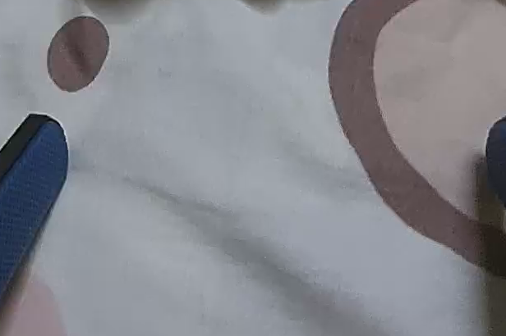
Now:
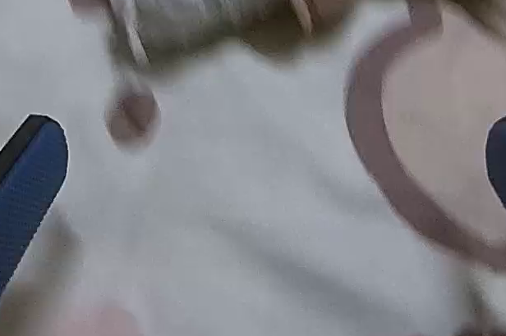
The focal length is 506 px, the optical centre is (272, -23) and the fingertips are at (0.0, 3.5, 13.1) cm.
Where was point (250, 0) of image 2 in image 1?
out of view
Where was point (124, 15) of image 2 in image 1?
out of view
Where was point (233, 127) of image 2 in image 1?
[194, 75]
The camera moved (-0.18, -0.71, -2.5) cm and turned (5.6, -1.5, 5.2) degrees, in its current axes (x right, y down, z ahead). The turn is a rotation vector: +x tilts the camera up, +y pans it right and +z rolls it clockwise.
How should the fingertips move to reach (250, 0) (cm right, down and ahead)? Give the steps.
In image 1: out of view, so can't triangulate
Depth ≈ 16.4 cm
Right of the camera = (x - centre x) · depth / focal length = (250 - 272) · 16.4 / 506 = -0.7 cm
Down from the camera = (y - centre y) · depth / focal length = (0 - (-23)) · 16.4 / 506 = 0.7 cm
Offset = (right, down, depth) - fingertips = (-0.7, 0.7, 16.4) - (0.0, 3.5, 13.1) = (-0.7, -2.8, 3.3) cm
If I closed now, would that point be between the fingertips? no
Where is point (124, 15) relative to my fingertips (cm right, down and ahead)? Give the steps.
In image 1: out of view, so can't triangulate
Depth ≈ 15.5 cm
Right of the camera ≈ -4.7 cm
Down from the camera ≈ 1.2 cm
Offset = (right, down, depth) - fingertips = (-4.7, 1.2, 15.5) - (0.0, 3.5, 13.1) = (-4.7, -2.3, 2.4) cm
If I closed now, would that point be between the fingertips? no
